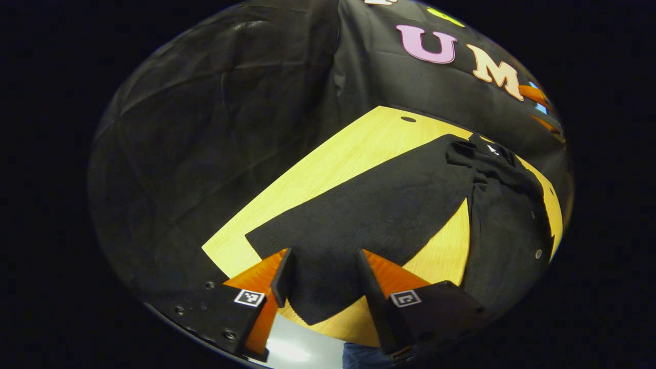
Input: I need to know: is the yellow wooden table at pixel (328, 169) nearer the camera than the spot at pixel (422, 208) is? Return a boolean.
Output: False
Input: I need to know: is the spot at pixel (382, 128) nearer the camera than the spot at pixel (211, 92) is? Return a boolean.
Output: False
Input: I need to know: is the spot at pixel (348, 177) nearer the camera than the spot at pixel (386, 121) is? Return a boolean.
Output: True
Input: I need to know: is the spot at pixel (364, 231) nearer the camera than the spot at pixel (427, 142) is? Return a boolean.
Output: True
